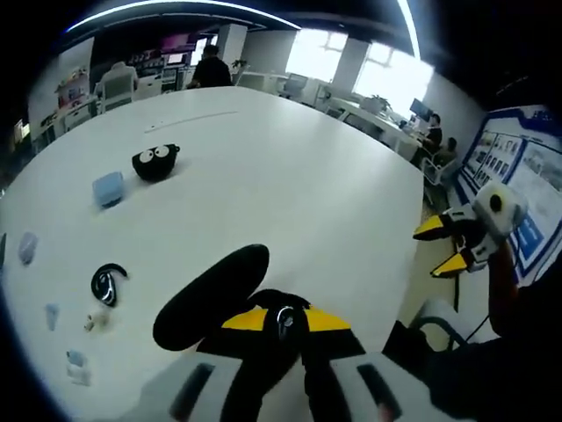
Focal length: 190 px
the open black earbud case @ (207,298) depth from viewpoint (mm) = 89
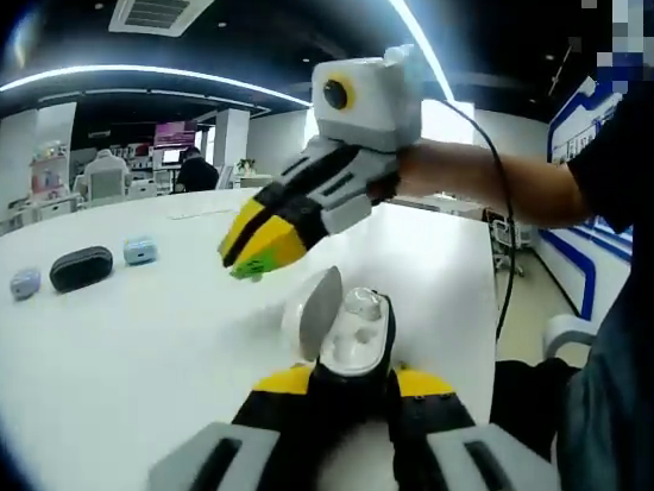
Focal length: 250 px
the point at (486,314) depth from viewpoint (mm) = 184
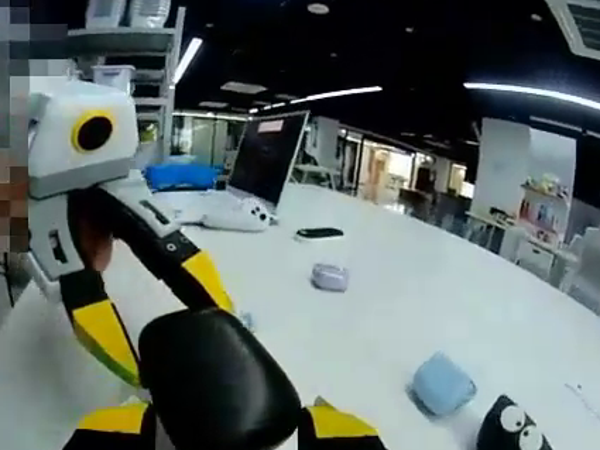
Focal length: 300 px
the point at (215,185) depth from viewpoint (mm) = 1098
